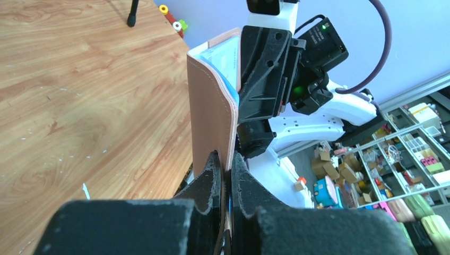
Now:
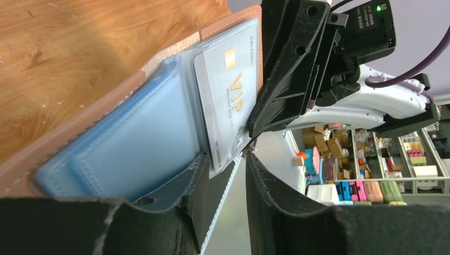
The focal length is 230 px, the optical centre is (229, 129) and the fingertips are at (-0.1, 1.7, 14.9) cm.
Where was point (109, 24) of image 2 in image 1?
[104, 95]
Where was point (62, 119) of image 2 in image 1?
[74, 168]
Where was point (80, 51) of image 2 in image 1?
[84, 117]
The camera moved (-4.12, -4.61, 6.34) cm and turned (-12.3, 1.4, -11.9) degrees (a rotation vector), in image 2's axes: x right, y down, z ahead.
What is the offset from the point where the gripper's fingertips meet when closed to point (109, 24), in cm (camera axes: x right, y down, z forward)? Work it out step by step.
Match in image 1: (104, 95)
Lens distortion: small
Corrected for the turn = (104, 95) rotated by (12.3, -1.4, 11.9) degrees = (103, 13)
Disparity in y = 13 − 24 = -11 px
Pixels from centre = 13 − 129 = -116 px
Depth = (focal length × move down − pixels from centre × move ahead) ÷ disparity = (230 × (-4.61) − (-116) × 6.34) ÷ (-11) = (-1060.3 − (-735.44)) ÷ (-11) = -324.86 ÷ (-11) = 29.5 cm
Right of the camera ≈ -15.6 cm
Down from the camera ≈ -13.7 cm
From the fingertips = (right, down, depth) − fingertips = (-15.6, -13.7, 29.5) − (-0.1, 1.7, 14.9) = (-15.5, -15.4, 14.6) cm
Would closing now pinch that exact spot? no
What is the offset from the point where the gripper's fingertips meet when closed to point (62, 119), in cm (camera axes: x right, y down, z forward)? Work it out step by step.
Match in image 1: (74, 168)
Lens distortion: small
Corrected for the turn = (74, 168) rotated by (12.3, -1.4, 11.9) degrees = (66, 85)
Disparity in y = 85 − 119 = -34 px
Pixels from centre = 85 − 129 = -44 px
Depth = (focal length × move down − pixels from centre × move ahead) ÷ disparity = (230 × (-4.61) − (-44) × 6.34) ÷ (-34) = (-1060.3 − (-278.96)) ÷ (-34) = -781.34 ÷ (-34) = 23.0 cm
Right of the camera ≈ -16.9 cm
Down from the camera ≈ -1.0 cm
From the fingertips = (right, down, depth) − fingertips = (-16.9, -1.0, 23.0) − (-0.1, 1.7, 14.9) = (-16.8, -2.7, 8.1) cm
Would closing now pinch that exact spot? no
